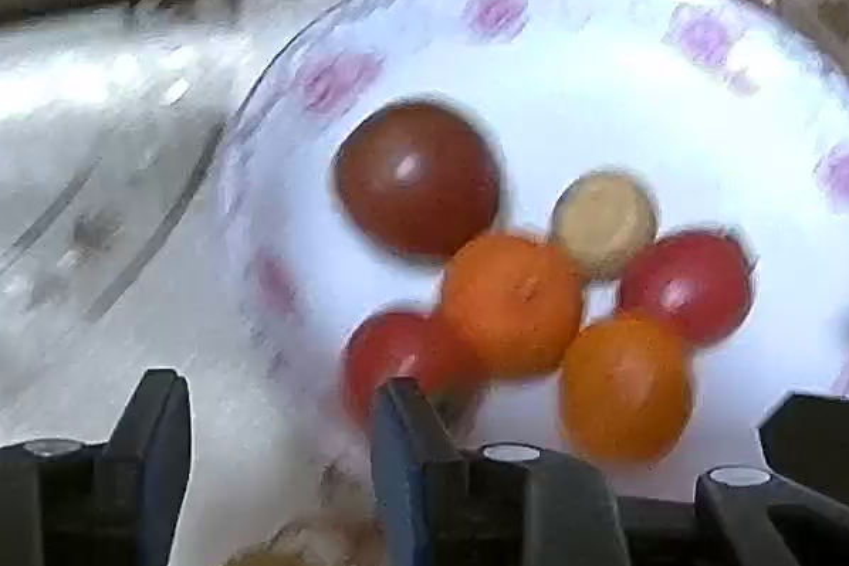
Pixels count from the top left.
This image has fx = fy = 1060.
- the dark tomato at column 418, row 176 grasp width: 3.6 cm
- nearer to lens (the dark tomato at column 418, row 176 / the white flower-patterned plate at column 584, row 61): the dark tomato
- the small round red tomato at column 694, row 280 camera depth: 22.7 cm
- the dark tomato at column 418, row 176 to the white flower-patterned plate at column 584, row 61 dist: 8.8 cm
